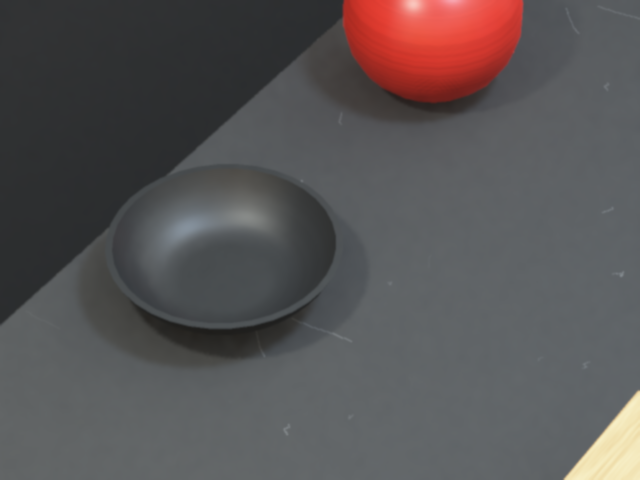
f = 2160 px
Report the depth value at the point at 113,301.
93.2 centimetres, roughly.
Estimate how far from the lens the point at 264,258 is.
94.5 centimetres.
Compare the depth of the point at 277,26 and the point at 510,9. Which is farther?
The point at 277,26 is further.
